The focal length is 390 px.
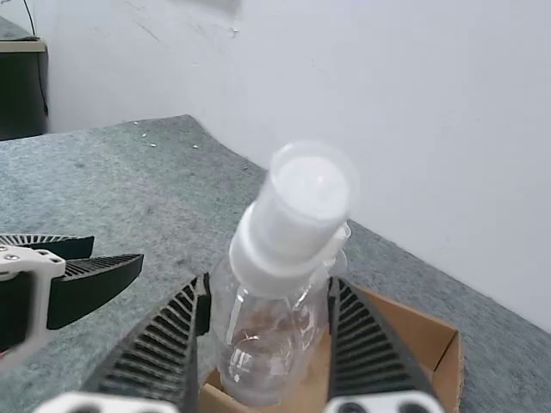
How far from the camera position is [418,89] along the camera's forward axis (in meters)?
0.449

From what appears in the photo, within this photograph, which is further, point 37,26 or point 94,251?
point 37,26

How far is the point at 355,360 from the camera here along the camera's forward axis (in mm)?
92

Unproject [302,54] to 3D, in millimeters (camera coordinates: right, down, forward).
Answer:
(27, -213, 541)

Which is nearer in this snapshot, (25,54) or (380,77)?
(380,77)

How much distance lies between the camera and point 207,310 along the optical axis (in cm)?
11.9

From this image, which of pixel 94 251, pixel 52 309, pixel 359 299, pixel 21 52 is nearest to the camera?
pixel 359 299

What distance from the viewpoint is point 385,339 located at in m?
0.096

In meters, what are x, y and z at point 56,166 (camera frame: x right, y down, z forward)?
(-0.314, -0.057, 0.539)

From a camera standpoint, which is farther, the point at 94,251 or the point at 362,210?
the point at 362,210

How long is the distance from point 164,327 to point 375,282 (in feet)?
1.234

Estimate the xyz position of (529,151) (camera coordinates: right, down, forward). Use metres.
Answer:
(0.248, -0.056, 0.394)

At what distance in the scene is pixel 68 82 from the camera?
1.056 metres

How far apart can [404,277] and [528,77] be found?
245 mm

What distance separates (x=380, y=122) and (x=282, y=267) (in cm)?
43.0

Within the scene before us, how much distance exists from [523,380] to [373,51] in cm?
38.5

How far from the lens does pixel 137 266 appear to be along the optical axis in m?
0.224

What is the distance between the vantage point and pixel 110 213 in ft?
1.535

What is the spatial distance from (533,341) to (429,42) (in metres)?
0.338

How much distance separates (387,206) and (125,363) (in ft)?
1.535

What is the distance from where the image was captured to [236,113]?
0.661 meters

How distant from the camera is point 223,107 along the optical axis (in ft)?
2.228

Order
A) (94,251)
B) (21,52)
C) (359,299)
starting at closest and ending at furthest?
(359,299) → (94,251) → (21,52)
